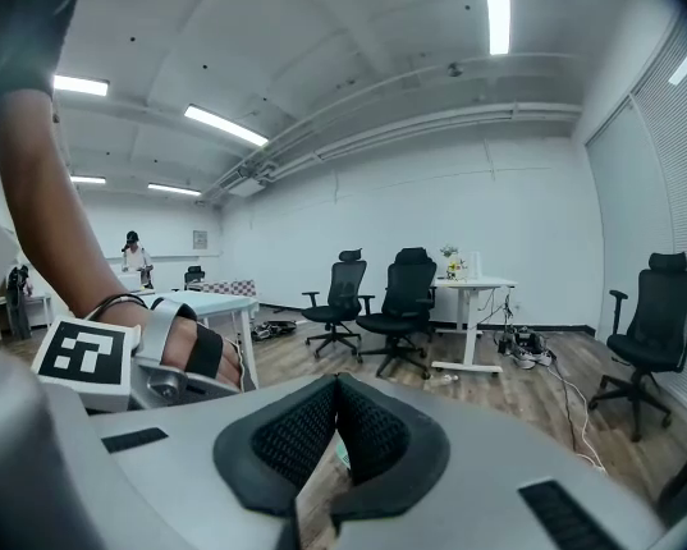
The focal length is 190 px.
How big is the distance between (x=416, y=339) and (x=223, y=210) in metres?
6.287

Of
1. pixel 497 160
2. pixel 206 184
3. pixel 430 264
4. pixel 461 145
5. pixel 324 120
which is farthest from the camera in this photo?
pixel 206 184

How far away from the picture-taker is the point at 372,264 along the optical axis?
119.03 inches

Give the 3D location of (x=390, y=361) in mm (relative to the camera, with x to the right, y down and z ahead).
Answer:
(449, 812, 1704)

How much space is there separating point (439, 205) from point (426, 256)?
1126mm

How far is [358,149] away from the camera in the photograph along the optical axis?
2655mm

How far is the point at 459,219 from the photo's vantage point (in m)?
2.352

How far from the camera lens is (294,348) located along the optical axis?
6.876 feet

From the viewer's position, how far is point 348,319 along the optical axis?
2.004 metres

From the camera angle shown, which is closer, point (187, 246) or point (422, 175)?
point (422, 175)

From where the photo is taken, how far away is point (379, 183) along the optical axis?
2.905 m

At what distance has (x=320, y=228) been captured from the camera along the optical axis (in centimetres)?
349.9

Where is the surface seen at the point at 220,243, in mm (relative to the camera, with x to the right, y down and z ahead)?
(-3829, -999, 5391)

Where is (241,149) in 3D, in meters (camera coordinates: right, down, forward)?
(-1.975, -2.478, 3.125)

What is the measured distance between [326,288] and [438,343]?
2090 mm

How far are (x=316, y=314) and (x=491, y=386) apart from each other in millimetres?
1694

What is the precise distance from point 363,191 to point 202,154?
3416mm

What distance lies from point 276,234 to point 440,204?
3248mm

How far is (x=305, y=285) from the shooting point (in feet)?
12.240

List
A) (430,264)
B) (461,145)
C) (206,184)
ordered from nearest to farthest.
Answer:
1. (430,264)
2. (461,145)
3. (206,184)

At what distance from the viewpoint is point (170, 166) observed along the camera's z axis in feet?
10.289

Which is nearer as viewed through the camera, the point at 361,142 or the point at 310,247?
the point at 361,142

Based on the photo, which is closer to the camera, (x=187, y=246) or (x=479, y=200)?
(x=479, y=200)
